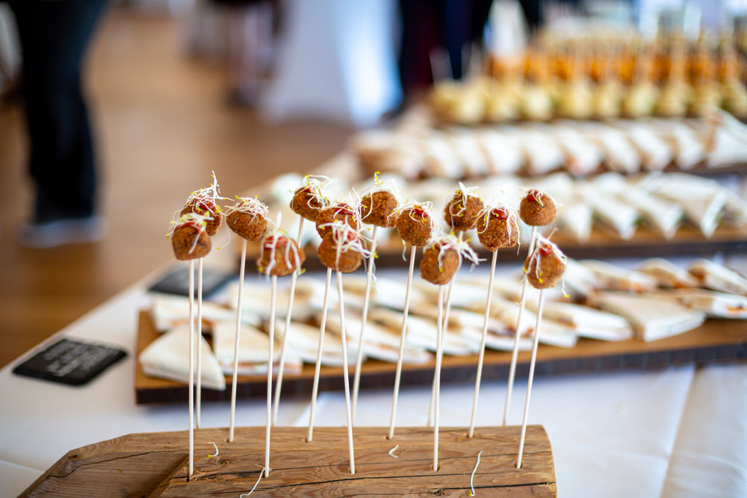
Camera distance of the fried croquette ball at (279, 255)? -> Relative to the camera, the fried croquette ball at (279, 255) sits at a depth of 638 millimetres.
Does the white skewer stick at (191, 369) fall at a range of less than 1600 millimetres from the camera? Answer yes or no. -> Yes
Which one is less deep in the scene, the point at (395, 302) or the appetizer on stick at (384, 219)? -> In the depth comparison of the point at (395, 302) and the appetizer on stick at (384, 219), the closer one is the appetizer on stick at (384, 219).
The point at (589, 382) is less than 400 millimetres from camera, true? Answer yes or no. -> No
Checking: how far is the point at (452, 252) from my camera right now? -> From the viewpoint of this photo, the point at (452, 252) is 655 millimetres away.
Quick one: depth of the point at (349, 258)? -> Seen from the camera, the point at (349, 258) lies at a depth of 641 millimetres.
